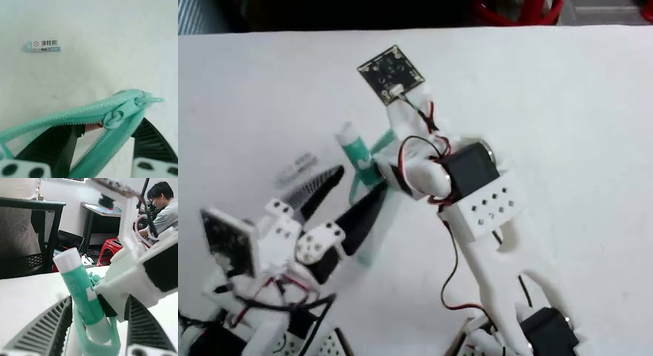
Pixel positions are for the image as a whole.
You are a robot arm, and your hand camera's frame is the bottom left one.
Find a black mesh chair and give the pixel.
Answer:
(0, 234)

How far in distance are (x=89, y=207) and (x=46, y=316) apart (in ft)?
7.740

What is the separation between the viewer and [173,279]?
141 millimetres

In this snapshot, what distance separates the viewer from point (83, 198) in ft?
8.136

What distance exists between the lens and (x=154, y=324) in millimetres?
94

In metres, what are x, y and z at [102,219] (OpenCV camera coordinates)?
(0.202, -0.689, 2.453)

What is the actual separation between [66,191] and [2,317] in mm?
2261

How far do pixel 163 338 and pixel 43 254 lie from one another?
2.597 feet

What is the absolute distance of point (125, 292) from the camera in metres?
0.151

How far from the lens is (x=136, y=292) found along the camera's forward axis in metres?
0.150

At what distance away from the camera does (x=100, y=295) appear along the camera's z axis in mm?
162

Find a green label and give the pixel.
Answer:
(78, 286)

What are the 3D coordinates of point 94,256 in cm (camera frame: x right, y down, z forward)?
(7.9, -15.6, 247.4)

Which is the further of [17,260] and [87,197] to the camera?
[87,197]

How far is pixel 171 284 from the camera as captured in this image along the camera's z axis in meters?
0.142

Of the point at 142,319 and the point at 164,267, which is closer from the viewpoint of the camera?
the point at 142,319

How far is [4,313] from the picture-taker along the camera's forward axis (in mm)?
395

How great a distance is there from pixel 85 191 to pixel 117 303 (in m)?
2.564

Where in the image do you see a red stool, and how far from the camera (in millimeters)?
(110, 247), 1948 millimeters

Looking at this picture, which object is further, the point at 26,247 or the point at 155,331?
the point at 26,247
